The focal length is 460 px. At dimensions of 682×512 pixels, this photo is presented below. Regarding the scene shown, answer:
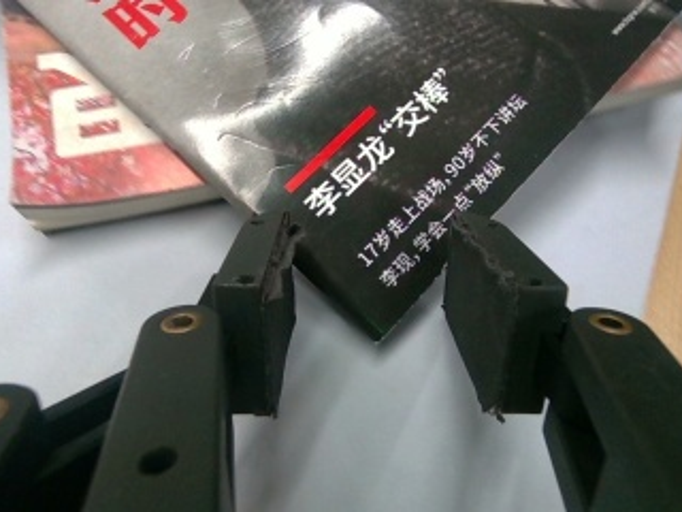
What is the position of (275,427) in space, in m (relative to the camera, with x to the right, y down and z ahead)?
(-0.014, 0.036, 0.097)

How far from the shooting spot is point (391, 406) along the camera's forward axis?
3.99 inches

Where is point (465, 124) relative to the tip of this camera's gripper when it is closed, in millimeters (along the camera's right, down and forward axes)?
(25, -26, 0)

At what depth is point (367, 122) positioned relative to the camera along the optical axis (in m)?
0.11

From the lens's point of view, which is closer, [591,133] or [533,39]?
[533,39]

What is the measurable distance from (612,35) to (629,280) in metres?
0.06

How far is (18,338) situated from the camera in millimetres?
101

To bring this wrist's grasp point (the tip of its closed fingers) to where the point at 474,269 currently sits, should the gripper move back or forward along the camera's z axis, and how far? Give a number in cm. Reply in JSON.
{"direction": "back", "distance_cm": 2.2}

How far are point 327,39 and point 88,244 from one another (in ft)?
0.25

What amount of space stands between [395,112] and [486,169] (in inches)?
0.98

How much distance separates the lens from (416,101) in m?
0.11

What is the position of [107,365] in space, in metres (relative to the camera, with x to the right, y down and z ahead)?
(-0.051, 0.024, 0.100)

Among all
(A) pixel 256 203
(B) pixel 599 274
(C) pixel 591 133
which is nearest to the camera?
(A) pixel 256 203

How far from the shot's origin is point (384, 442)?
9.8 centimetres

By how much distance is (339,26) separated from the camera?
0.11 m

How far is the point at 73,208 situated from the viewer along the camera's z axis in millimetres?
104

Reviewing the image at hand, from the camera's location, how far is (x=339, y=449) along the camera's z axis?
0.316 ft

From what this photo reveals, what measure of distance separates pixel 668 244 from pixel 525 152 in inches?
2.34

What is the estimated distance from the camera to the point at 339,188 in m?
0.10

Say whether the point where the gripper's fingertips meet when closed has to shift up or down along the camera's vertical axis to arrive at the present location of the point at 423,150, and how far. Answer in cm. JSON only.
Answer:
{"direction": "up", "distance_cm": 1.9}

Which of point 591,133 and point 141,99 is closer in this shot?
point 141,99

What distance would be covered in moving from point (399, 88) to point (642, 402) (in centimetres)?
8.3

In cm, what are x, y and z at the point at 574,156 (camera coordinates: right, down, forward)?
(7.2, -3.1, 14.3)

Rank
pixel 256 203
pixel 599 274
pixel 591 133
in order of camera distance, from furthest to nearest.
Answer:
1. pixel 591 133
2. pixel 599 274
3. pixel 256 203

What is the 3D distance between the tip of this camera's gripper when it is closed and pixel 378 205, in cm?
1.0

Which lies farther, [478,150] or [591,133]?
[591,133]

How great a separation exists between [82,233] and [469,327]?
9.5cm
